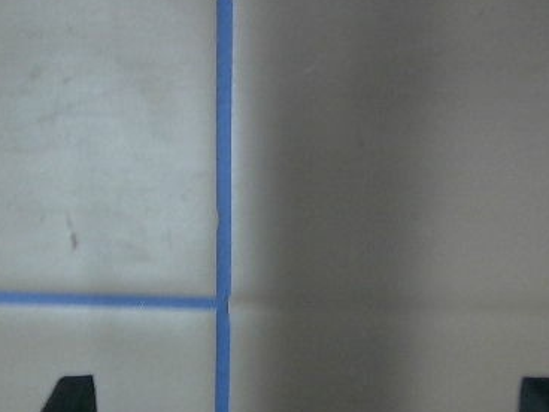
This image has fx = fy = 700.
How far into the scene is the point at (424,175), counting from the camera? Reply in plain English.
The point at (424,175) is at a depth of 454 mm.
Between the point at (255,241) and the point at (439,179), what's the distance? Reply in plain English.
The 3D distance between the point at (255,241) and the point at (439,179) comes to 126 mm.
How far from the point at (394,85) is the point at (118,88)? Reply in plain English.
A straight line from the point at (118,88) to the point at (394,85) would be 174 mm long.
Using depth, how far is the point at (424,175) from the point at (528,254)? Reply in plain English.
The direct distance between the point at (424,175) and the point at (528,254) works out to 90 mm.
Give the depth of the point at (439,179) relative to the camera. Reply in plain English.
In this image, the depth of the point at (439,179) is roughly 455 mm.
Is it the point at (466,385) or the point at (394,85) that's farther from the camera? Reply in plain English.
Of the point at (466,385) and the point at (394,85), the one sitting further away is the point at (466,385).
From this vantage point, how far off is the point at (528,254)? Reply in plain English.
From the viewpoint of this photo, the point at (528,254) is 470 mm away.
